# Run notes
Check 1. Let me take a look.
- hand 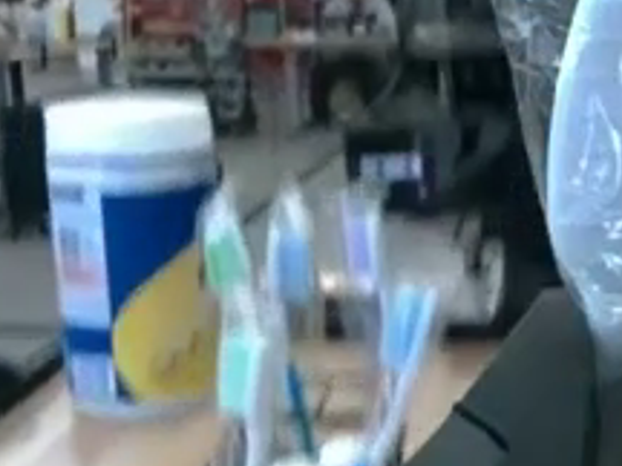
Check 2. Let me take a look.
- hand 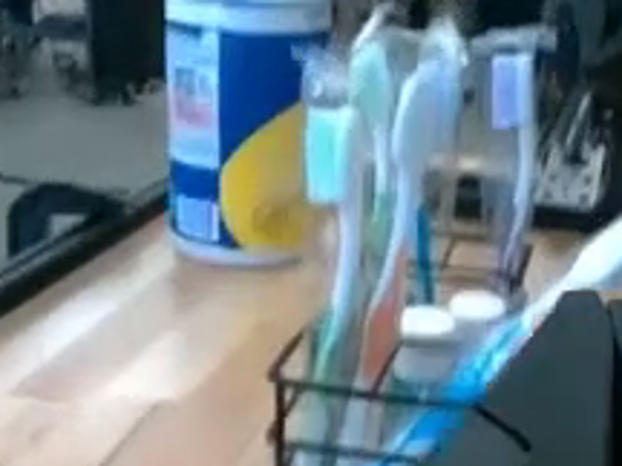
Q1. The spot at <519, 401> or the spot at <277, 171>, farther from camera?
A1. the spot at <277, 171>

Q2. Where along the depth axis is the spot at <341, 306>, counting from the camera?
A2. 29.6 cm

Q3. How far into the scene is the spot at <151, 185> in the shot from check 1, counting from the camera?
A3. 55.3 cm

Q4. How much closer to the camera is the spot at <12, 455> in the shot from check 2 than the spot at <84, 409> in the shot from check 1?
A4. 19.1 cm

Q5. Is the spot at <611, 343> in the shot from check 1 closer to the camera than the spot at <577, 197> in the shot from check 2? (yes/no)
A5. yes

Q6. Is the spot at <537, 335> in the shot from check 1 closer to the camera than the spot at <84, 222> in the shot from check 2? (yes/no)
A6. yes

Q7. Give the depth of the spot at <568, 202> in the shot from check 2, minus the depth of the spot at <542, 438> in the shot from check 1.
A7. 52.5 cm

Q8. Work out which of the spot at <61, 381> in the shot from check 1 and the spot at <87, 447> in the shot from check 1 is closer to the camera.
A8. the spot at <87, 447> in the shot from check 1

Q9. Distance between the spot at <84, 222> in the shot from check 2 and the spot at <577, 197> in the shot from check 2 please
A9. 30.1 cm

